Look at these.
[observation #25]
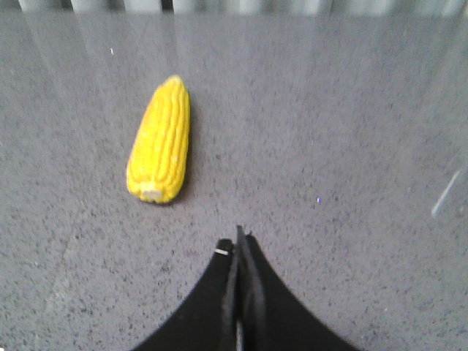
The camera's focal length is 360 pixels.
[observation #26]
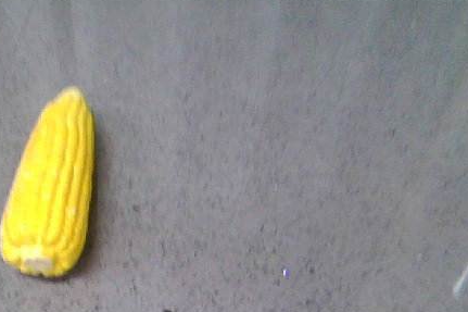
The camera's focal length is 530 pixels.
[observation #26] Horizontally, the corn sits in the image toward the left.
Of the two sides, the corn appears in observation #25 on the left.
